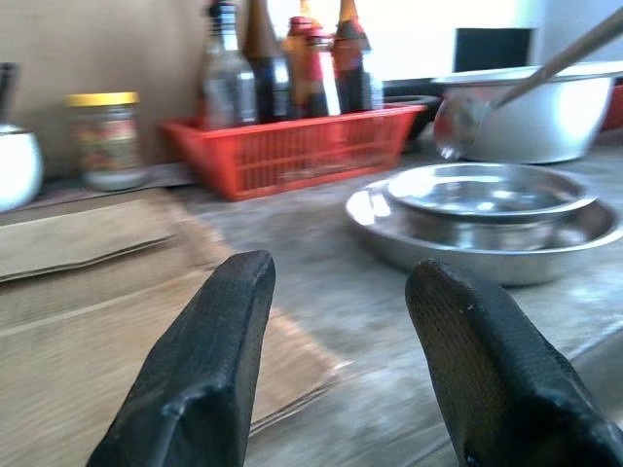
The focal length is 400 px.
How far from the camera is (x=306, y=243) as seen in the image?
320 millimetres

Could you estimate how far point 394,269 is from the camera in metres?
0.269

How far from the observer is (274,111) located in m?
0.471

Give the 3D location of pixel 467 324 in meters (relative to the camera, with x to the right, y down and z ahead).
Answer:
(0.027, 0.017, 0.070)

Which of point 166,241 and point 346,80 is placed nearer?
point 166,241

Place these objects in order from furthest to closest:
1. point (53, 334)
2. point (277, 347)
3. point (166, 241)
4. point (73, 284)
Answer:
point (166, 241), point (73, 284), point (53, 334), point (277, 347)

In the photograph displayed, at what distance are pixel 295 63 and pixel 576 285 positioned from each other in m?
0.393

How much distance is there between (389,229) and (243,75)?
24.7 centimetres

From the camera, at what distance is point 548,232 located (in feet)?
0.818

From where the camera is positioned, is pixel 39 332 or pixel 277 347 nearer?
pixel 277 347

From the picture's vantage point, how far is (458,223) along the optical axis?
0.822 feet

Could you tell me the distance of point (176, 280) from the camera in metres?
0.256

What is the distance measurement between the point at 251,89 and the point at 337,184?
149 millimetres

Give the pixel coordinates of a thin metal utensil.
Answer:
(559, 64)

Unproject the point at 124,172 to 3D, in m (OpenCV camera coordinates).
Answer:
(-0.236, -0.072, 0.483)

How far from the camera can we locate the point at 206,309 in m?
0.069

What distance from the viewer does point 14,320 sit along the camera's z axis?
0.223 metres

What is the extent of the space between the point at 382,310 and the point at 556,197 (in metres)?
0.178
